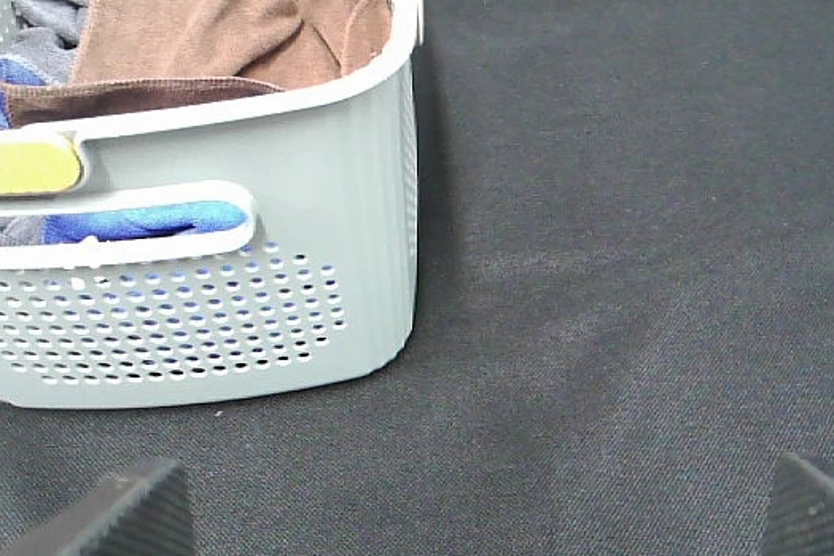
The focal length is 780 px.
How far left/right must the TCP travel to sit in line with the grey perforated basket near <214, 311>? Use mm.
left by 115 mm
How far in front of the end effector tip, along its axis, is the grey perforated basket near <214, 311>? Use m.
0.228 m
